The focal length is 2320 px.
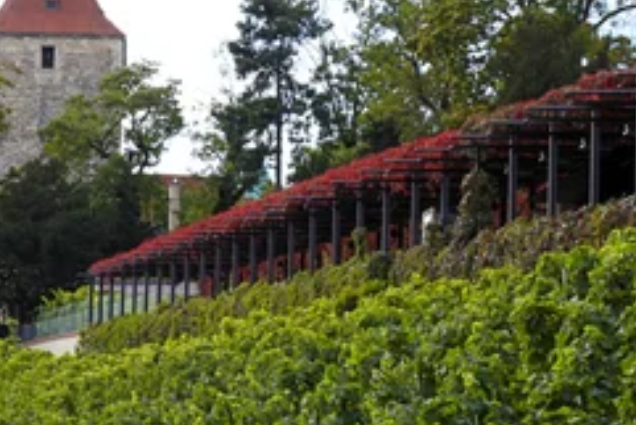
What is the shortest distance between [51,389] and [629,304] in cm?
1689

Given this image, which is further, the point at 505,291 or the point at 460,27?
the point at 460,27

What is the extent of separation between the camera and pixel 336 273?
3519 centimetres

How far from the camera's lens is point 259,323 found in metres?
32.7

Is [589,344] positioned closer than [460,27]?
Yes

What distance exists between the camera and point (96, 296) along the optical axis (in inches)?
2361

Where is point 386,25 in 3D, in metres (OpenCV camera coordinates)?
(2.26, -6.18, 76.94)

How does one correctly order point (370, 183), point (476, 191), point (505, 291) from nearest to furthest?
point (505, 291)
point (476, 191)
point (370, 183)

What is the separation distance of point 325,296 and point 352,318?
6.61 m

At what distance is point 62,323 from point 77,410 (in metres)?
30.3

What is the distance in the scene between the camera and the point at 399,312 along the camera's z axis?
2515 centimetres

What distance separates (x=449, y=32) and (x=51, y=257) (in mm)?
18080

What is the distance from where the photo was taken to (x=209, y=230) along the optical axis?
5120cm

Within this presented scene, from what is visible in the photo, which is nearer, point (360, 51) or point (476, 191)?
point (476, 191)

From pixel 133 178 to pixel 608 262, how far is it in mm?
61577

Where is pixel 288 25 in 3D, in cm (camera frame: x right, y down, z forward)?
(-100, -640, 7960)

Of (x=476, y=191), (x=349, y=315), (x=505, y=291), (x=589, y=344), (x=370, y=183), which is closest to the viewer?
(x=589, y=344)

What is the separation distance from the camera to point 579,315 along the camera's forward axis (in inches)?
702

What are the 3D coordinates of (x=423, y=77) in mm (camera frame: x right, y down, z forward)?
(2910, -3706, 64181)

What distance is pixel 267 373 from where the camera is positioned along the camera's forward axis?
83.3ft

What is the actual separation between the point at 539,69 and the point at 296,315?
22.7m

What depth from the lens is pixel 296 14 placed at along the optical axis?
79.9m

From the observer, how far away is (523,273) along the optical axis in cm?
2603
